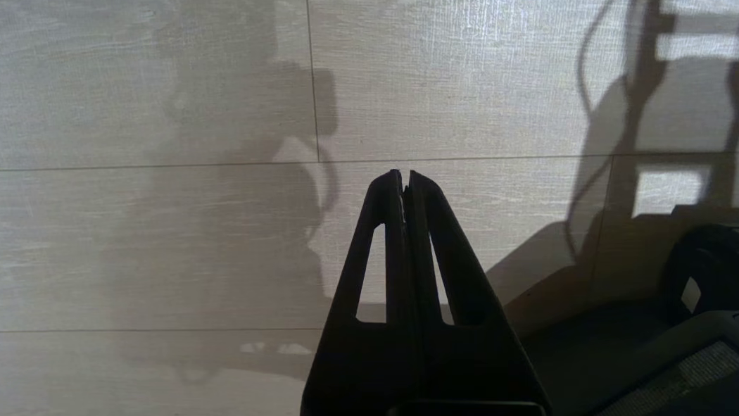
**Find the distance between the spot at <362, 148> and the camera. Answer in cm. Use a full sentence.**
Relative to the camera, the spot at <362, 148> sits at a depth of 43.9 centimetres.

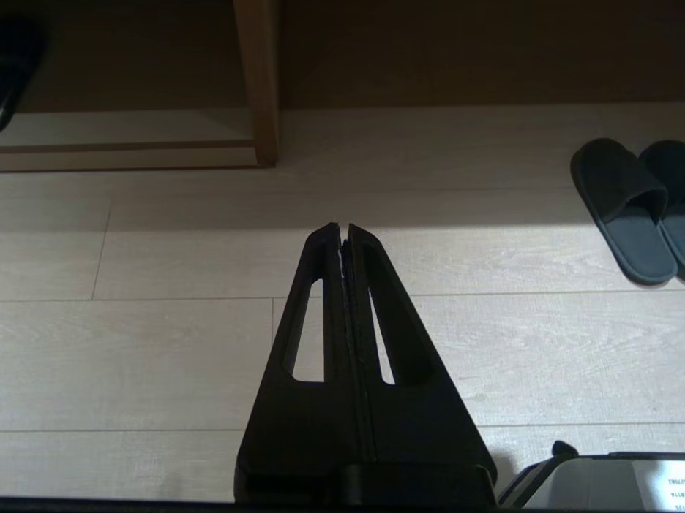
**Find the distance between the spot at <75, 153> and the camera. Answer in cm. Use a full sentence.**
Relative to the camera, the spot at <75, 153> sits at a depth of 77.2 centimetres.

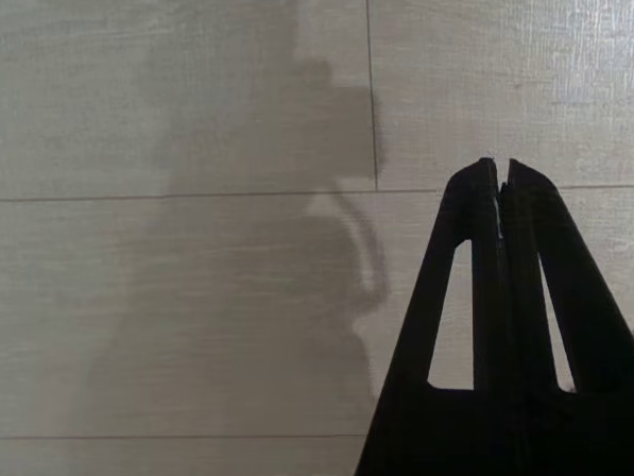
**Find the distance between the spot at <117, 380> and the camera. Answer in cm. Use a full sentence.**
Relative to the camera, the spot at <117, 380> sits at a depth of 57.6 centimetres.

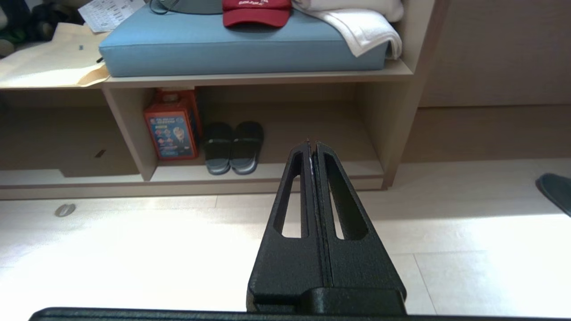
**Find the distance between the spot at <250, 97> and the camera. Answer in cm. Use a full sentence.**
Relative to the camera, the spot at <250, 97> sits at a depth of 131.3 centimetres.

